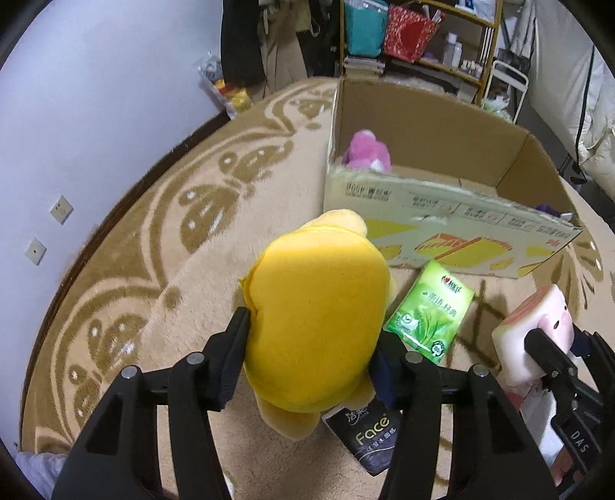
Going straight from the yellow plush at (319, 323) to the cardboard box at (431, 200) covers 9.4 cm.
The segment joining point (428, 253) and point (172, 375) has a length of 18.9 cm.
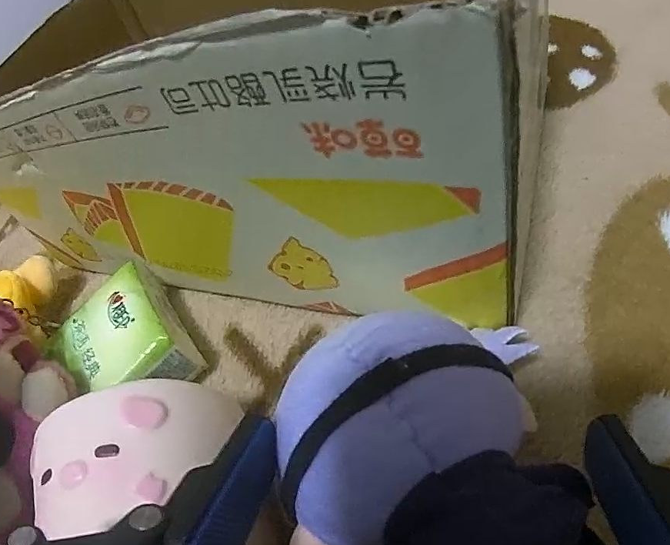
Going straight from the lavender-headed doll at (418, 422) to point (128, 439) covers 7.3 cm.
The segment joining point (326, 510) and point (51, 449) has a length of 8.1 cm.
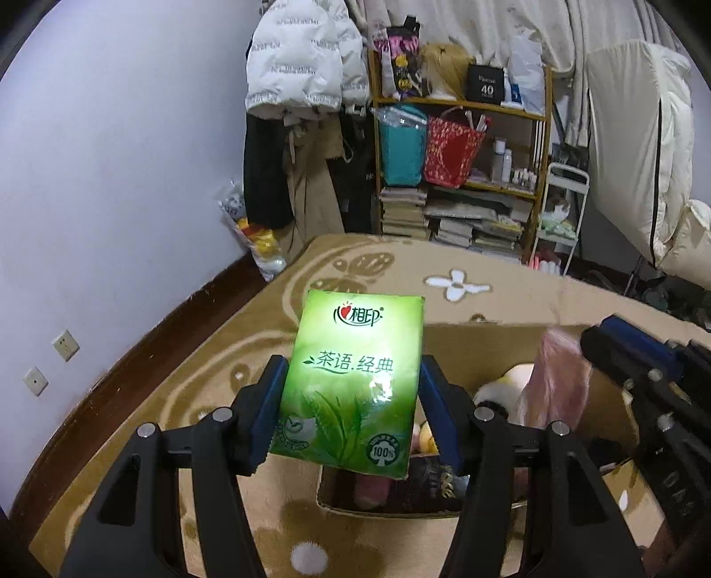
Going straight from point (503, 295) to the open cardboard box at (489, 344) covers 23.1 cm.
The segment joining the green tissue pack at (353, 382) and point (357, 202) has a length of 115.1 cm.
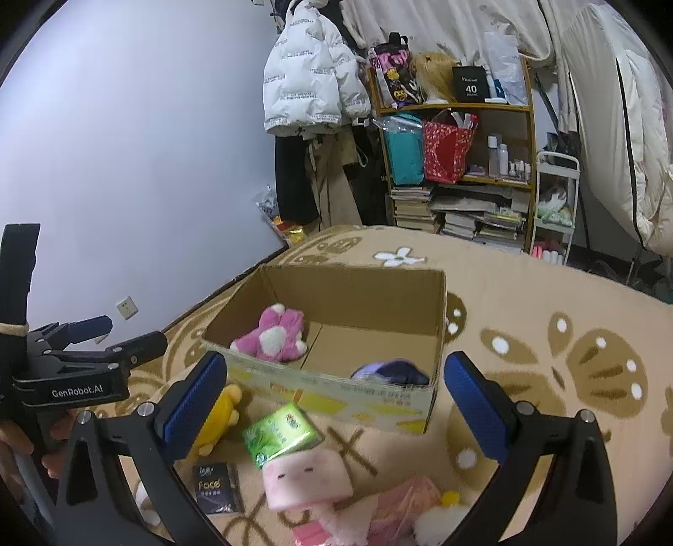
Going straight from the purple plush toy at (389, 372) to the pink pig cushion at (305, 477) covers 11.8 cm.
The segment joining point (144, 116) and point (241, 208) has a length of 72.2 cm.
